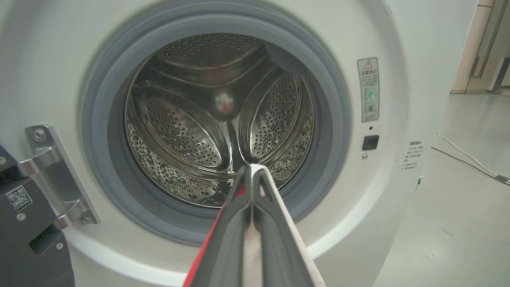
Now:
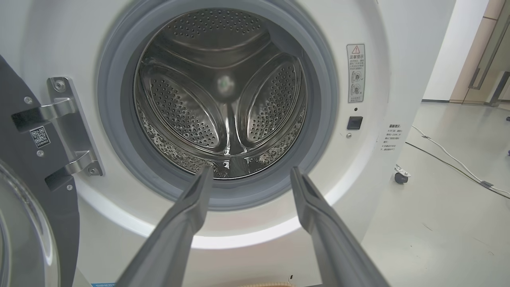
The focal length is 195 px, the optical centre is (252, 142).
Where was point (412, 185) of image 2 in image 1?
[425, 186]
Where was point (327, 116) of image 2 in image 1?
[340, 139]
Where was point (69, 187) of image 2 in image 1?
[59, 246]
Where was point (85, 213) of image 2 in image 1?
[81, 266]
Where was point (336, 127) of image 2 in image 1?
[350, 148]
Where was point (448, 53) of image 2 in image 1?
hidden
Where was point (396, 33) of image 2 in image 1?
[413, 43]
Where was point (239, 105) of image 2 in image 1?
[240, 120]
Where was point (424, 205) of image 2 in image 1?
[440, 208]
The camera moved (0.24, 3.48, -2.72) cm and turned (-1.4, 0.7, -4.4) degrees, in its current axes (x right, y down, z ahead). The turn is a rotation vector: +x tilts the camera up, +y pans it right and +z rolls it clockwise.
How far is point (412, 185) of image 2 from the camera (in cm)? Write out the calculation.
Same point in image 1: (425, 186)
Lens distortion: too large to triangulate
Depth by eye ≈ 91.6 cm
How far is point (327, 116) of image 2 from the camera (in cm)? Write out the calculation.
Same point in image 1: (340, 139)
Lens distortion: small
Corrected for the turn = (340, 139) rotated by (1.4, -0.7, 4.4) degrees = (337, 141)
Disparity in y = 141 - 116 = 25 px
Pixels from centre = 141 - 142 = -1 px
Depth = (focal length · move down - pixels from centre · move ahead) / disparity = (195 · 3.48 - (-1) · (-2.72)) / 25 = (678.6 - 2.72) / 25 = 675.88 / 25 = 27.0 cm
